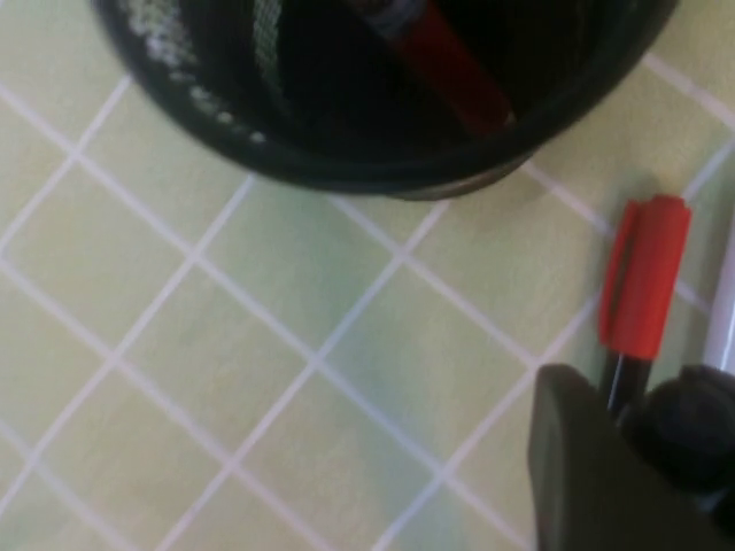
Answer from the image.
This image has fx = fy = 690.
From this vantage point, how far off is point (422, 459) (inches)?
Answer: 8 inches from the camera.
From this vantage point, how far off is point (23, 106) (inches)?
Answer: 8 inches from the camera.
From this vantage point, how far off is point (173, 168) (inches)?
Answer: 8 inches from the camera.
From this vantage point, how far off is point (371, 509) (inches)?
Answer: 8 inches from the camera.
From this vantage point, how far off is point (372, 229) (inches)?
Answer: 8 inches from the camera.
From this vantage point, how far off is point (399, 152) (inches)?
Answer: 8 inches from the camera.
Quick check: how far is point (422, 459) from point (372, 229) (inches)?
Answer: Roughly 3 inches.
